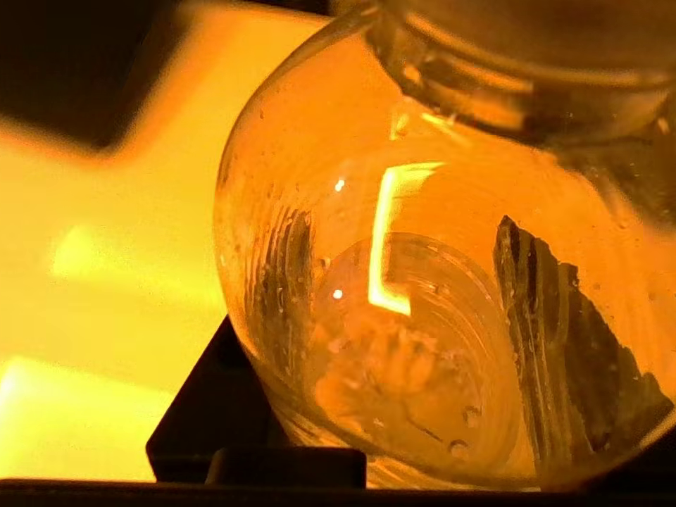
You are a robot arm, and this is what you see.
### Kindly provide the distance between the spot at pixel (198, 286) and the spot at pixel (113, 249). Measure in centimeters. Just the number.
4.6

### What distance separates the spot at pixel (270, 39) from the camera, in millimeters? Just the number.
257

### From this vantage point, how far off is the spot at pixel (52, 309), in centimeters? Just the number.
21.6

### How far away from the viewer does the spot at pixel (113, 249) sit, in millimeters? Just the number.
225

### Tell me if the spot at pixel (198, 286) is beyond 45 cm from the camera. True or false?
False.

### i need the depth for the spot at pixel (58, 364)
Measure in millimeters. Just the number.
209

